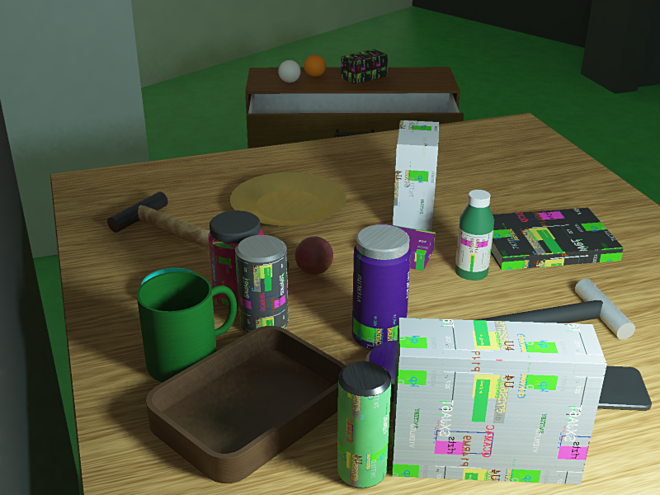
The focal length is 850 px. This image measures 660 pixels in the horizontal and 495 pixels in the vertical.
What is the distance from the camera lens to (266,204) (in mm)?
1437

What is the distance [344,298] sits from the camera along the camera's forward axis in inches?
47.34

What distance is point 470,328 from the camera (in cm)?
86.6

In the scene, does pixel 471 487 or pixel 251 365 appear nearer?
pixel 471 487

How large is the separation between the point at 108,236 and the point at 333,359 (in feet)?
1.661

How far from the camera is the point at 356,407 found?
0.837 metres

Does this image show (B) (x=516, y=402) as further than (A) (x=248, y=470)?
No

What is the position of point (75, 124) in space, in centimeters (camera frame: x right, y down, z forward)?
(-76.4, -37.0, 254.7)

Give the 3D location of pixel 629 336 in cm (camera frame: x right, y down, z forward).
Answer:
(39.5, 11.7, 112.2)

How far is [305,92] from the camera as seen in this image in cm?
250.3

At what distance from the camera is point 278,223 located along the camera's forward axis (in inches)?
53.21

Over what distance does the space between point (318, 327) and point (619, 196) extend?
645 mm

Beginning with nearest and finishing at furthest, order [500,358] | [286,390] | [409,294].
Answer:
[500,358], [286,390], [409,294]

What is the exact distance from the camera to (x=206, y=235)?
1306mm

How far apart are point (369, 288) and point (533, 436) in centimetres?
27.8

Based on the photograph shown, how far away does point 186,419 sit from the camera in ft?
3.222

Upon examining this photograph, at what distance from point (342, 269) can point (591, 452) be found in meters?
0.466
